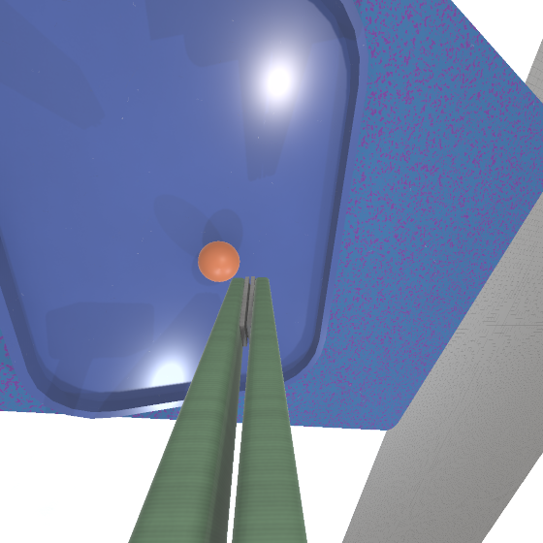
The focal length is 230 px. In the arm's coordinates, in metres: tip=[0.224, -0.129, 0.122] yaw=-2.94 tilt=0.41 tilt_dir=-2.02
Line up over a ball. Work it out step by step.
Ball: at (218, 261)
Where the gripper would land: (239, 262)
Offset right in the image ≈ -0.013 m
Offset up in the image ≈ 0.005 m
Image right, in the arm's axes = (cos(yaw), sin(yaw)) = (cos(-2.94), sin(-2.94)) = (-0.980, -0.200)
Image up, in the arm's axes = (-sin(yaw), cos(yaw)) = (0.200, -0.980)
Move = offset right × image right + offset up × image up = -0.013 × (-0.980, -0.200) + 0.005 × (0.200, -0.980) = (0.014, -0.002) m
Target = tip + move = (0.224, -0.129) + (0.014, -0.002) = (0.238, -0.131) m
Length of the move = √(0.014² + (-0.002)²) = 0.014 m
Lined up before moving (within 0.02 m)? 0.014 < 0.02, so yes
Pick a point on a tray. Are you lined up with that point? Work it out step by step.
Tray: at (165, 178)
Where the gripper would land: (239, 262)
Offset right in the image ≈ -0.038 m
Offset up in the image ≈ 0.051 m
Image right, in the arm's axes = (cos(yaw), sin(yaw)) = (cos(-2.94), sin(-2.94)) = (-0.980, -0.200)
Image up, in the arm's axes = (-sin(yaw), cos(yaw)) = (0.200, -0.980)
Move = offset right × image right + offset up × image up = -0.038 × (-0.980, -0.200) + 0.051 × (0.200, -0.980) = (0.047, -0.042) m
Target = tip + move = (0.224, -0.129) + (0.047, -0.042) = (0.271, -0.171) m
Length of the move = √(0.047² + (-0.042)²) = 0.063 m
Lined up (within 0.02 m)? 0.063 ≥ 0.02, so no
